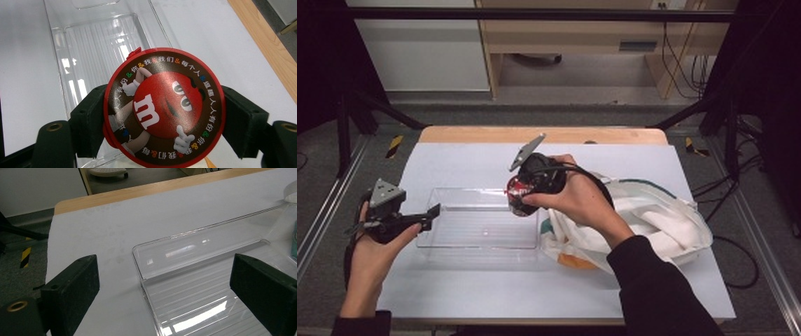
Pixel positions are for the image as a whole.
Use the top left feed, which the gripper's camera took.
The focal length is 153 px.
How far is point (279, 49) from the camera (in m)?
0.367
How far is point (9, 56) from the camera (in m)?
0.262
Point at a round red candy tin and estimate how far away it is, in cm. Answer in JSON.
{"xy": [163, 106], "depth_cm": 8.0}
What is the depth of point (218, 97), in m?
0.082
